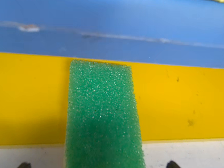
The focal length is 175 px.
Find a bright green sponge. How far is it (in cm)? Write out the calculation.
Pixel: (102, 122)
Edge pixels: (66, 130), (140, 126)
Size in pixels = √((140 - 66)² + (130 - 126)²) = 74 px
Physical size ≈ 6.7 cm
Depth = focal length · physical size / size in pixels = 175 · 6.7 / 74 = 15.8 cm
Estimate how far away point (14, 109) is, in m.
0.164
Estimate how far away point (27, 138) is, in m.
0.154
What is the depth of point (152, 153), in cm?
18.3
